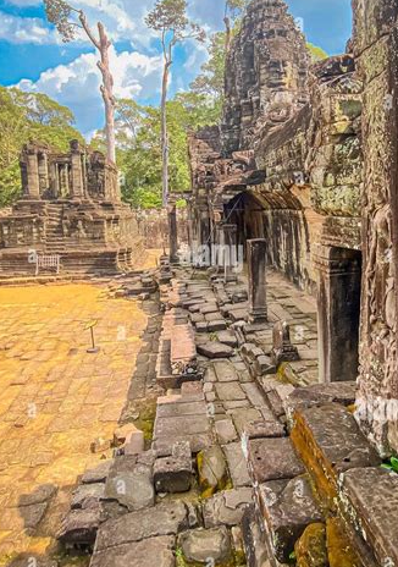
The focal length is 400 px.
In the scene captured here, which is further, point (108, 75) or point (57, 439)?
point (108, 75)

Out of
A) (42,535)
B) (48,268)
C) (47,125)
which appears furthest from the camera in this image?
(47,125)

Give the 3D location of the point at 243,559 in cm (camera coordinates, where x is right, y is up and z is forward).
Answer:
(32, -196, 284)

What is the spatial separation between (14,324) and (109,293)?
16.3 feet

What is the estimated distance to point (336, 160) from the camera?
291 cm

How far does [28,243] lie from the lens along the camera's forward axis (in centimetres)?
2323

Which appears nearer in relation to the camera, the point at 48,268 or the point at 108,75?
the point at 48,268

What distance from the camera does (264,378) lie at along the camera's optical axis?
5877 millimetres

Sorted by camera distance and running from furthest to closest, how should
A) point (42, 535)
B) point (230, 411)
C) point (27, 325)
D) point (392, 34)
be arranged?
1. point (27, 325)
2. point (230, 411)
3. point (42, 535)
4. point (392, 34)

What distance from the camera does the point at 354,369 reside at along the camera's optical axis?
12.2 feet

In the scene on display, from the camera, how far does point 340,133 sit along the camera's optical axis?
2.89m

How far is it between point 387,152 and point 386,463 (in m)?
1.61

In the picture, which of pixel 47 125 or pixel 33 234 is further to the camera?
pixel 47 125

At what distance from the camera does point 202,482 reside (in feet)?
12.8

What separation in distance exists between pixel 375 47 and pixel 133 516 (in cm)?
379

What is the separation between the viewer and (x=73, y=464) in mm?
5258

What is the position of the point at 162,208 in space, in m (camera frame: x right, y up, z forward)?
(-2.90, 6.14, 32.87)

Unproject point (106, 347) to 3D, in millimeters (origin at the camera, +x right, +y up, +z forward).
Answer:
(-2289, -1599, 10083)

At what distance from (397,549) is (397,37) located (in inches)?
86.3

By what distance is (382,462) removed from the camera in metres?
2.11

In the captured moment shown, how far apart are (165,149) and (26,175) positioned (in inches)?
403

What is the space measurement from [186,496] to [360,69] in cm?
374

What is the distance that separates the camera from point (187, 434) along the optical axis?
15.6 ft
